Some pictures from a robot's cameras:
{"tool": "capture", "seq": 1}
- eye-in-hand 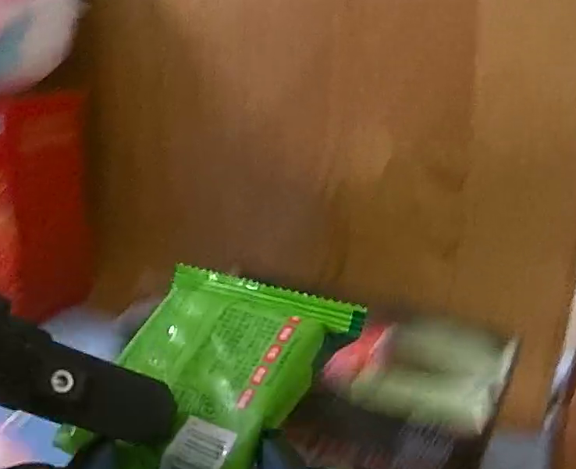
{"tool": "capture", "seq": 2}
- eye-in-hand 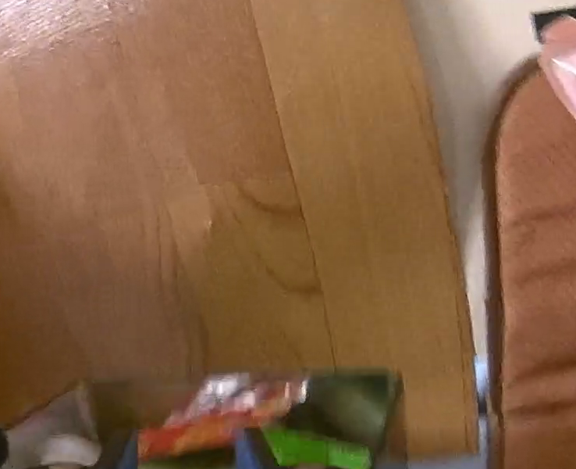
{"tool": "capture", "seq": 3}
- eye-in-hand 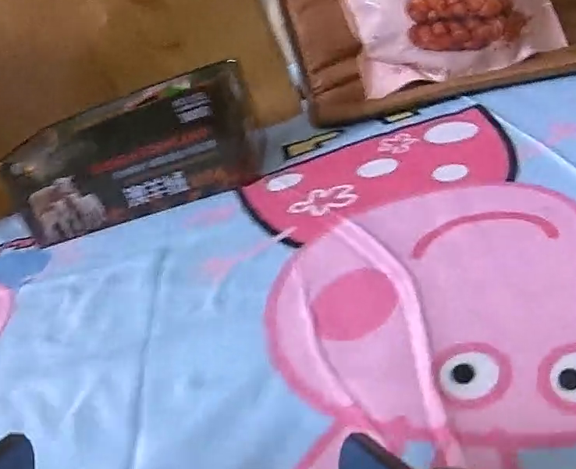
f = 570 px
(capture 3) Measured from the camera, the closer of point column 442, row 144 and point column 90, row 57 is point column 442, row 144.
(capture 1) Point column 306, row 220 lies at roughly 44.5 centimetres from the camera.
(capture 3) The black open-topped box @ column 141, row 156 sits 42.4 centimetres from the camera.
